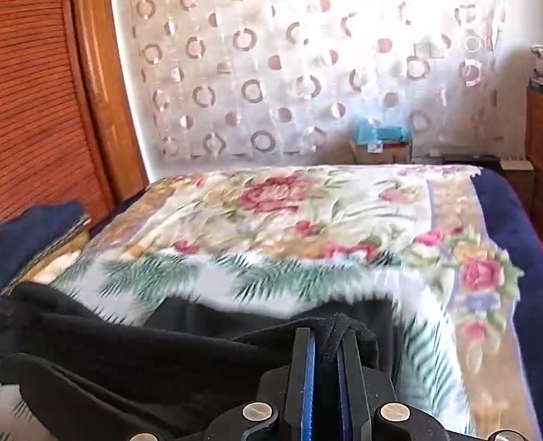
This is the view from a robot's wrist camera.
camera depth of the point at [347, 158]	6.8 ft.
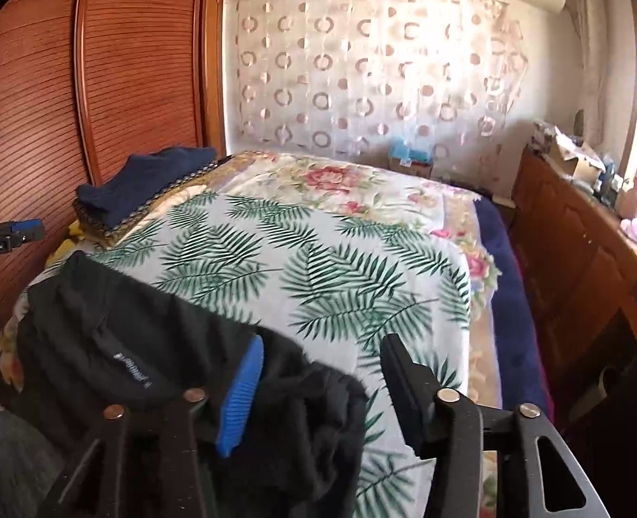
camera depth of the point at [540, 244]	4.3 ft.
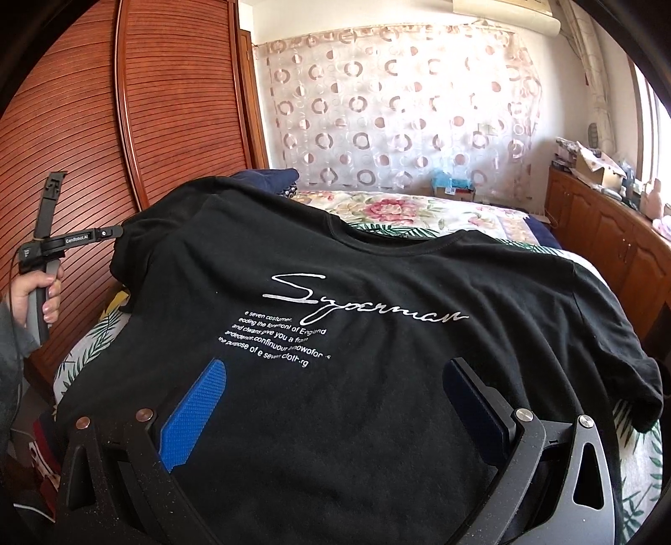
camera depth of the point at [438, 146]	5.4 ft.
